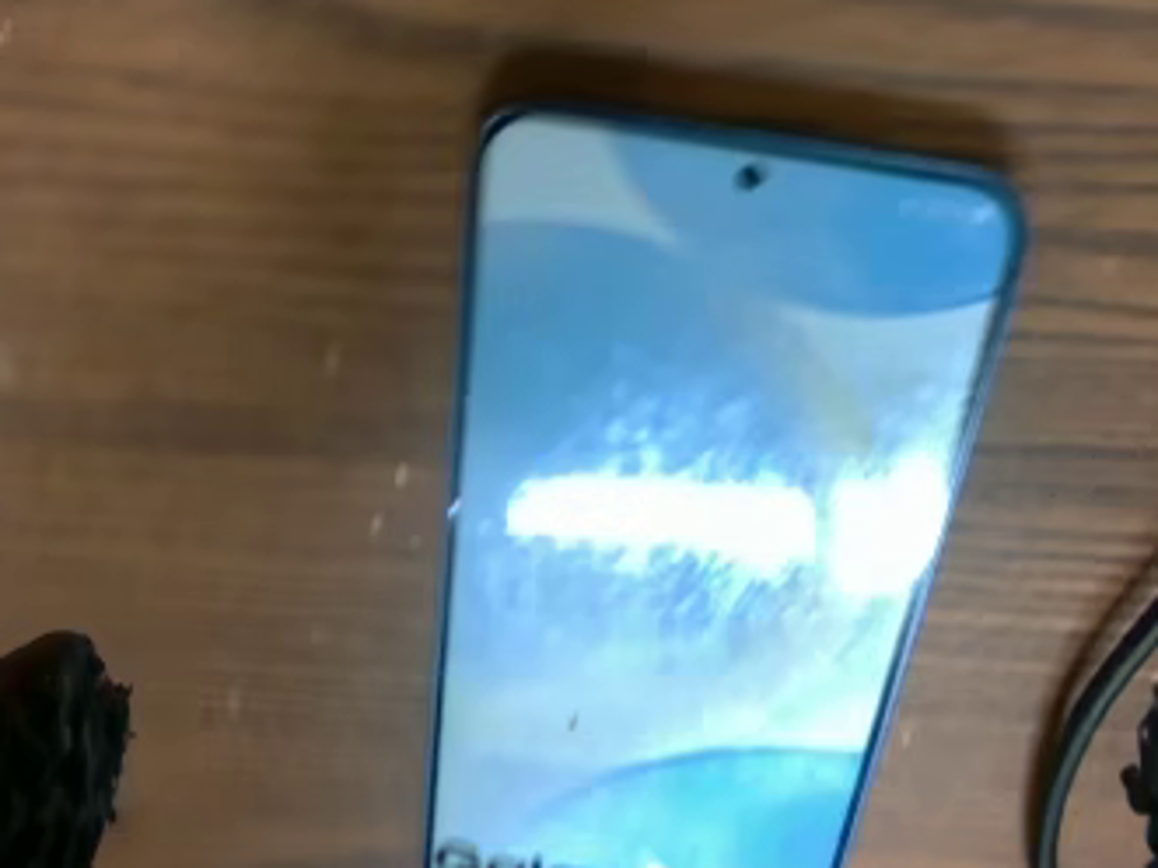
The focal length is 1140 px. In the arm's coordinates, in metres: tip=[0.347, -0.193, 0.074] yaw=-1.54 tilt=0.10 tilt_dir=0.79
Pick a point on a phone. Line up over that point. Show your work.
Phone: at (736, 281)
Where the gripper would land: (679, 346)
Error right in the picture: about 0.008 m
Error up in the picture: about 0.010 m
Picture right, in the arm's axes = (cos(yaw), sin(yaw)) = (cos(-1.54), sin(-1.54)) = (0.031, -1.000)
Picture up, in the arm's axes = (-sin(yaw), cos(yaw)) = (1.000, 0.031)
Move = error right * picture right + error up * picture up = 0.008 * (0.031, -1.000) + 0.010 * (1.000, 0.031) = (0.010, -0.008) m
Goal = tip + move = (0.347, -0.193) + (0.010, -0.008) = (0.357, -0.201) m
Length of the move = sqrt(0.010^2 + (-0.008)^2) = 0.013 m
Lined up already (within 0.02 m)? 0.013 < 0.02, so yes
